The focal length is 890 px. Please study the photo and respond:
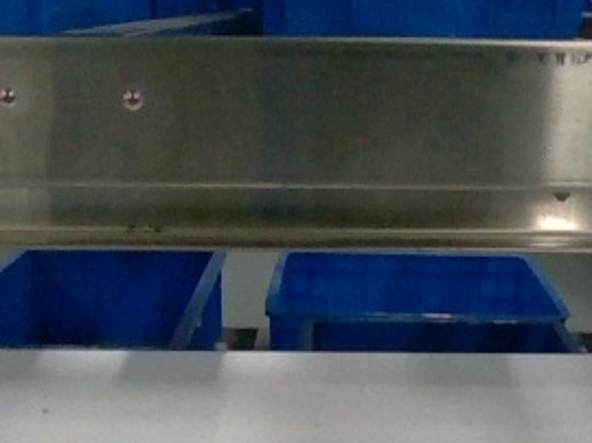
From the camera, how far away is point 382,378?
49.3cm

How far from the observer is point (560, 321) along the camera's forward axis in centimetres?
118.7

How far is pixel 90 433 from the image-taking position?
1.473 ft

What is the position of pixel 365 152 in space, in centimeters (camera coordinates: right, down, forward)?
(3.4, -3.3, 44.5)

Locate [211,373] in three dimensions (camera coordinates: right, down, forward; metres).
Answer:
(-0.048, 0.087, 0.500)

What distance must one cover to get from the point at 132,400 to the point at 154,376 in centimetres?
2.5

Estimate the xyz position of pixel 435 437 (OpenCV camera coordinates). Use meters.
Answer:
(0.070, 0.110, 0.440)

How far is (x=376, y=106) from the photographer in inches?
17.06

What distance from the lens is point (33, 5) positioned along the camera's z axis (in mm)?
539

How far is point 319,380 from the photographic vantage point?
49.1cm

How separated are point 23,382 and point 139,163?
146mm

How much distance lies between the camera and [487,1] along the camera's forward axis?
91.1cm

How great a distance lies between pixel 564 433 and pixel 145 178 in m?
0.248

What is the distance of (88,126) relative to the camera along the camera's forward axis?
442 millimetres

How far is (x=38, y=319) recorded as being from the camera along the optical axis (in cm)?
146.2
